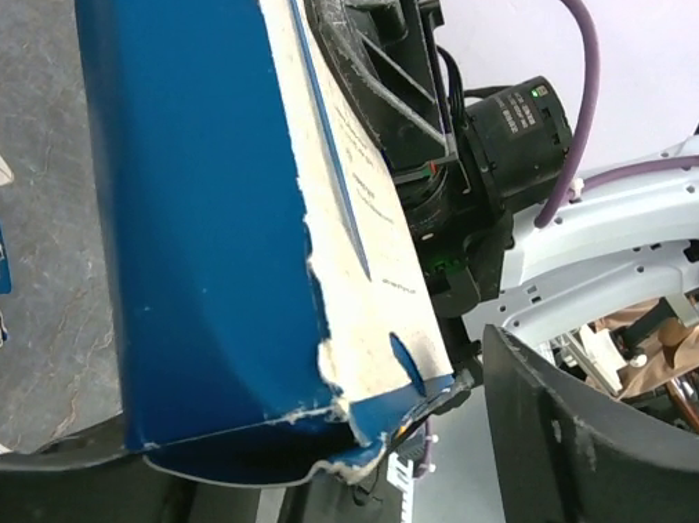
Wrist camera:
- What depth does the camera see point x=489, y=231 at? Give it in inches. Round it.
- roughly 13 inches
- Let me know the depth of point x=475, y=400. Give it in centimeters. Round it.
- roughly 78 centimeters
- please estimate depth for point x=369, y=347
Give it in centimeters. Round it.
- roughly 9 centimeters
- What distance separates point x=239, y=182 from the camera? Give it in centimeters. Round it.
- roughly 8 centimeters
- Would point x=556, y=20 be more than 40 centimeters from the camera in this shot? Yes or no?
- yes
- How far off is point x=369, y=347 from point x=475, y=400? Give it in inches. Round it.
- roughly 29 inches
